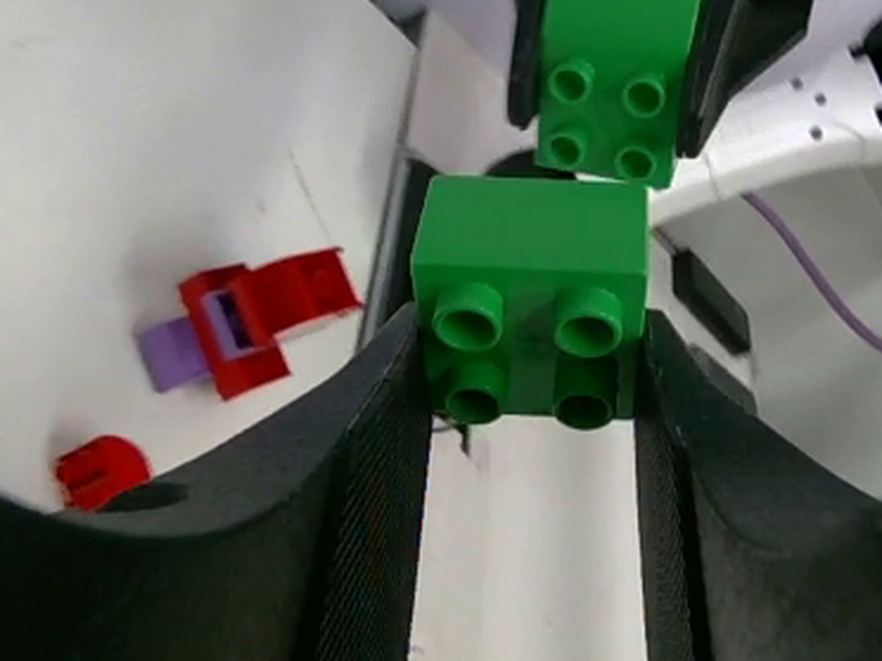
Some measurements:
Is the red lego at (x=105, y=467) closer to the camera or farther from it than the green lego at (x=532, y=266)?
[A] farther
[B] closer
[A] farther

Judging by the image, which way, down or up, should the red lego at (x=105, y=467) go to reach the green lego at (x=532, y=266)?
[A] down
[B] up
[B] up

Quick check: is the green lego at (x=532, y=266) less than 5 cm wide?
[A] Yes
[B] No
[A] Yes

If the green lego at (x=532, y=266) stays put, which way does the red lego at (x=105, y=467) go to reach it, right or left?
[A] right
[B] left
[A] right

